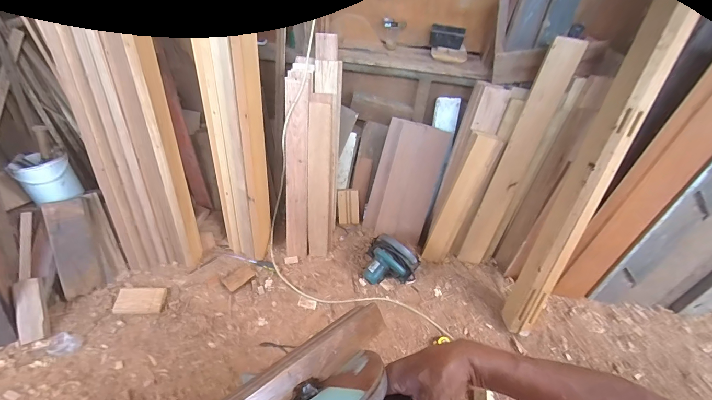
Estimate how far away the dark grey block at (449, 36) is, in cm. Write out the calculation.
Edge pixels: (429, 34), (464, 39)
Real size ~ 14.2 cm
Size in pixels = sqrt((464 - 429)**2 + (39 - 34)**2) = 35 px
Focal length ~ 320 px
Depth = focal length * real size / size in pixels = 320 * 14.2 / 35 = 129.8 cm
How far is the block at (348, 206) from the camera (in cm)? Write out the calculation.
Edge pixels: (347, 188), (349, 224)
Real size ~ 19.0 cm
Size in pixels = sqrt((349 - 347)**2 + (224 - 188)**2) = 36 px
Depth = focal length * real size / size in pixels = 320 * 19.0 / 36 = 168.9 cm
